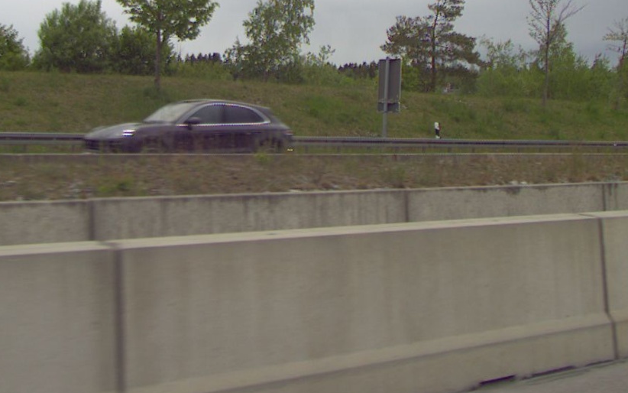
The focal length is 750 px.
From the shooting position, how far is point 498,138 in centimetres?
3655

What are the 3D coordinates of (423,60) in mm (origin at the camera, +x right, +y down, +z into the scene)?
(6730, -8272, 48204)

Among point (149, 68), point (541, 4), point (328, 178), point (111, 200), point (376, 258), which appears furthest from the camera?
point (541, 4)

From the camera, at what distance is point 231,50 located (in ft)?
130

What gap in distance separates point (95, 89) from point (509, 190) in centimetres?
2181

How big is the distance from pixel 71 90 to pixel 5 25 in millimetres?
6739

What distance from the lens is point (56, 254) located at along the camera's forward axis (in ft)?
18.6

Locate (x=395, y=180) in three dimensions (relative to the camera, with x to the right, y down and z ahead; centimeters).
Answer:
(89, -19, 876)

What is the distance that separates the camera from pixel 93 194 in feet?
20.8

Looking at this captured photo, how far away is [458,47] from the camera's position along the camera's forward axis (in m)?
47.4

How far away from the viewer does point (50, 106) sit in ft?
82.8

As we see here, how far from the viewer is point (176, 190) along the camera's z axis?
6932 millimetres

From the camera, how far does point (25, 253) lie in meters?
5.52

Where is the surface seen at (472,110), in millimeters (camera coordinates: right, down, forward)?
(7793, -4192, 38906)

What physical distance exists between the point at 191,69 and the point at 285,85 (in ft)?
16.6

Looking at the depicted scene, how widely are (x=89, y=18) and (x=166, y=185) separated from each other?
2746 centimetres

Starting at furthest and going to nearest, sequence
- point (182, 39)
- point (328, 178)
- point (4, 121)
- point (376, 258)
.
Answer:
point (182, 39), point (4, 121), point (328, 178), point (376, 258)

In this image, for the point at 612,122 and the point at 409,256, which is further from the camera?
the point at 612,122

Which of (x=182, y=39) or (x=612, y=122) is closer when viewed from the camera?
(x=182, y=39)

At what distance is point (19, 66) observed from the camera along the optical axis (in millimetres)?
30197

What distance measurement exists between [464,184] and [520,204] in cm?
65

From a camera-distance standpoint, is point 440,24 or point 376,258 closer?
point 376,258

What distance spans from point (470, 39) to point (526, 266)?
142ft
